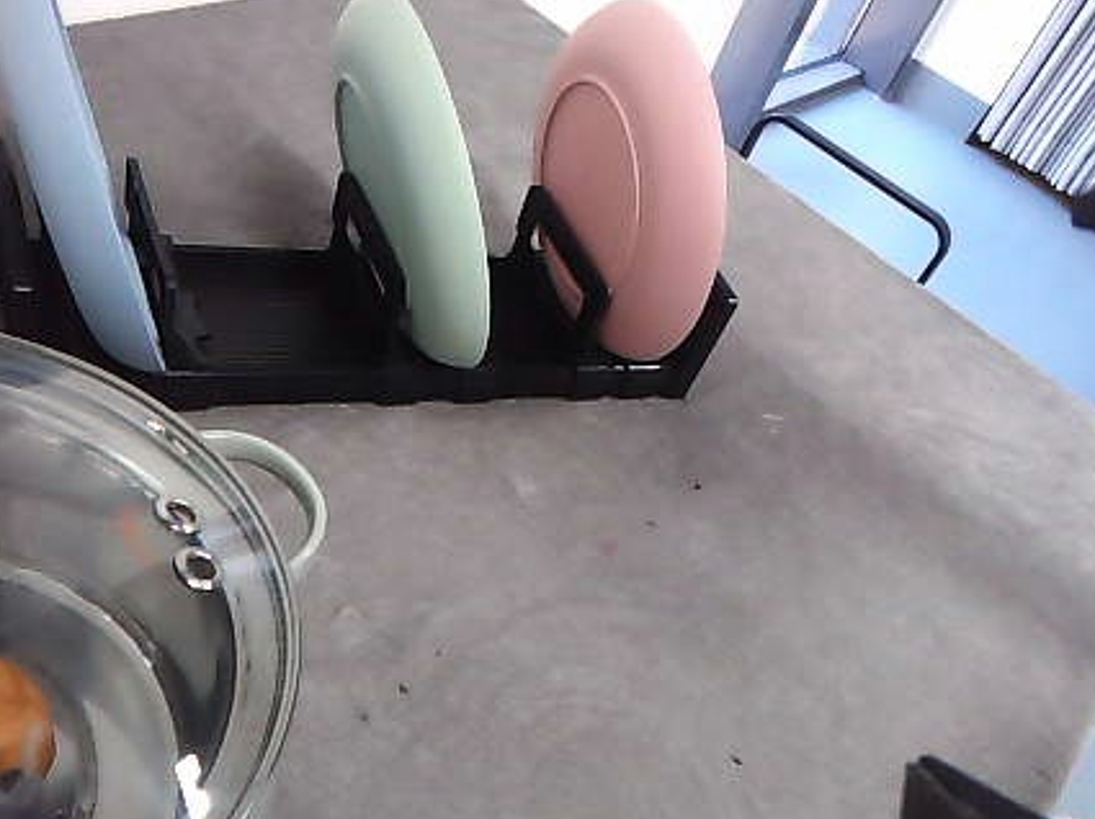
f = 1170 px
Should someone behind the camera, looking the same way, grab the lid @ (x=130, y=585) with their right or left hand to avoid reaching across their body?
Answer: left
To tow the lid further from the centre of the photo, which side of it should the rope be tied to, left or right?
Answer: left
